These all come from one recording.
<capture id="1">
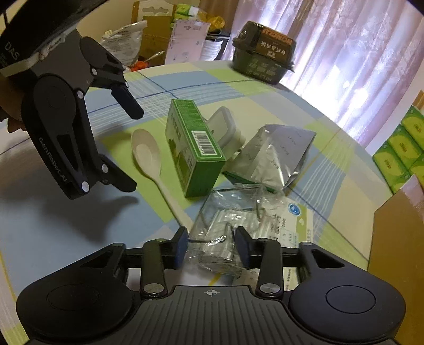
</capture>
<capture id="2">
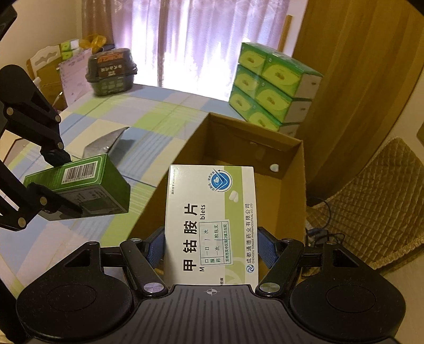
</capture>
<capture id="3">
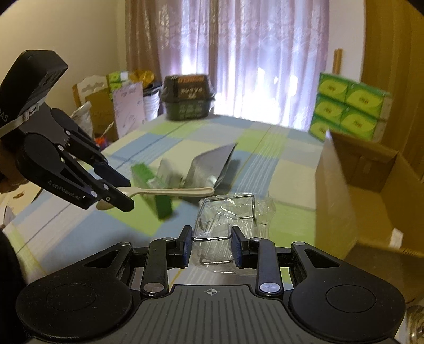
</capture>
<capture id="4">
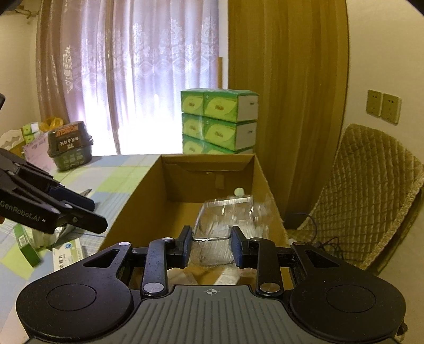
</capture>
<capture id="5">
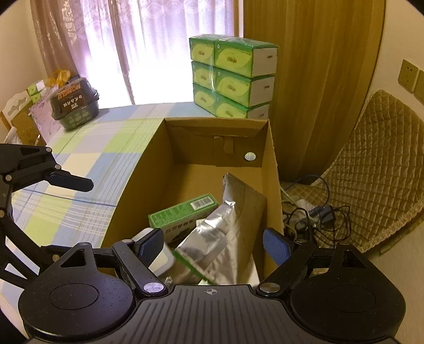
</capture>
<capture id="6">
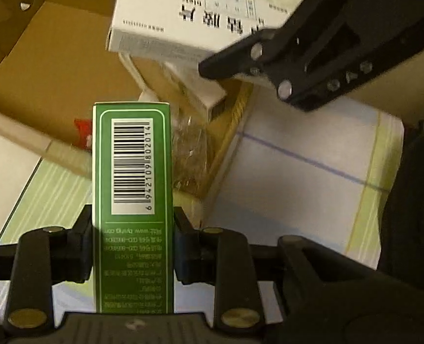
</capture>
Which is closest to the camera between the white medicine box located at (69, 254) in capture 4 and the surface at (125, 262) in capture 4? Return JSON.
{"value": "surface at (125, 262) in capture 4"}
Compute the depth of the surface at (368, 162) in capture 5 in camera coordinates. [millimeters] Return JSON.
{"value_mm": 500}
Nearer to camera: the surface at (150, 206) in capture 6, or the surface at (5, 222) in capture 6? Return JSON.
{"value": "surface at (150, 206) in capture 6"}
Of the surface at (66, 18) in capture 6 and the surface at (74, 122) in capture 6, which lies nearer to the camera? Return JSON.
{"value": "surface at (74, 122) in capture 6"}
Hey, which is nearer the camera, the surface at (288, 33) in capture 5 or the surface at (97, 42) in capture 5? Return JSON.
{"value": "surface at (288, 33) in capture 5"}
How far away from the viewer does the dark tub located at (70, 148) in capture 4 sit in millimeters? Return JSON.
{"value_mm": 629}
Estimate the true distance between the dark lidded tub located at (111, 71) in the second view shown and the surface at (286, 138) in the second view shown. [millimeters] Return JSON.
{"value_mm": 651}
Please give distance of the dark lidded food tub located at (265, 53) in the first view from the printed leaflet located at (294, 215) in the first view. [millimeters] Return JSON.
{"value_mm": 493}
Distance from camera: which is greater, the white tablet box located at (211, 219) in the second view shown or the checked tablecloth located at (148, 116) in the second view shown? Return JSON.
{"value": "checked tablecloth"}
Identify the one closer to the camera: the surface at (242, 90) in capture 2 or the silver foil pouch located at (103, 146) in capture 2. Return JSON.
{"value": "silver foil pouch located at (103, 146) in capture 2"}
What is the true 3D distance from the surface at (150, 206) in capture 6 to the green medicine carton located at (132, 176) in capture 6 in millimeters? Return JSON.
{"value_mm": 13}
